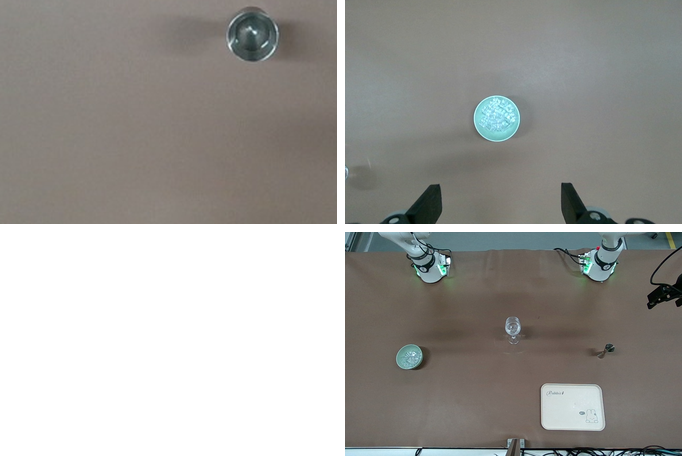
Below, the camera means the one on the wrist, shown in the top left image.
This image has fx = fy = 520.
[request] need width of the jigger at (252,35)
(Unit: cm) Answer in a sentence.
[reply] In reality, the jigger at (252,35) is 4.8cm wide.
